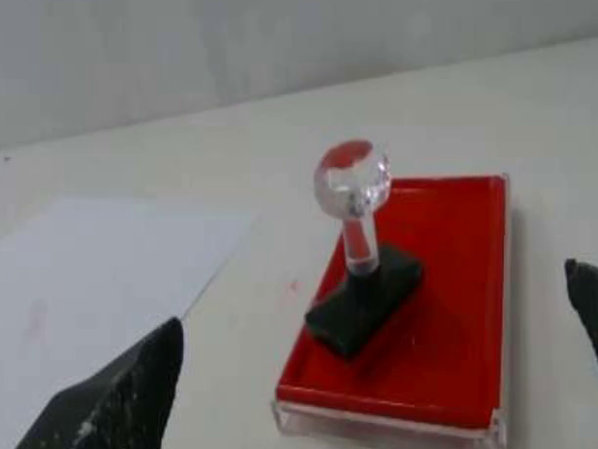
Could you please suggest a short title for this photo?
Stamp on a Red Pad
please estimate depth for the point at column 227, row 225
Approx. 322 mm
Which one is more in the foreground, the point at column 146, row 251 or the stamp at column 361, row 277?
The stamp at column 361, row 277
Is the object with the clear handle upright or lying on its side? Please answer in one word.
Upright
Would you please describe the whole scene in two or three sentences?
A stamp with a clear, round-topped handle and a black base rests on a red pad in a clear-edged case. The pad sits on a pale surface beside a white sheet that looks like paper, with a light grey wall behind. Dark gripper fingers are visible at the lower left and right edges.
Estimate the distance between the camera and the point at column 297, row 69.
Approx. 462 mm
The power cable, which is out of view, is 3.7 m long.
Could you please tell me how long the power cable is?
3.7 m
